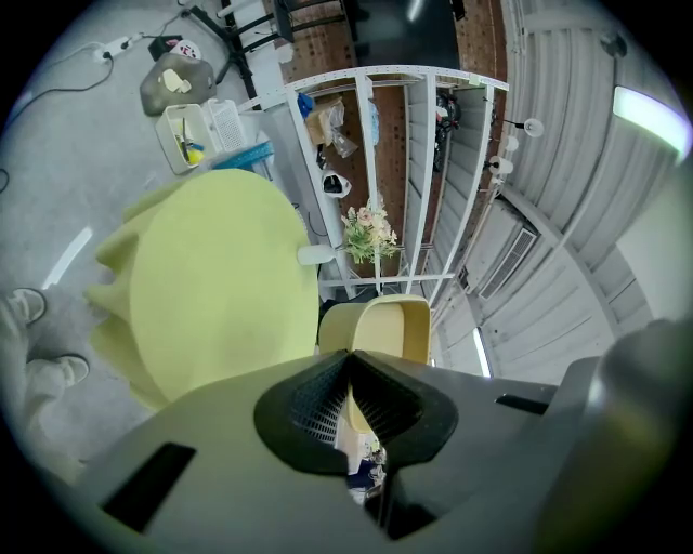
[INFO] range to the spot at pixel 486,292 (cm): 213
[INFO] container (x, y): 391,329
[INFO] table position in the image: 211,287
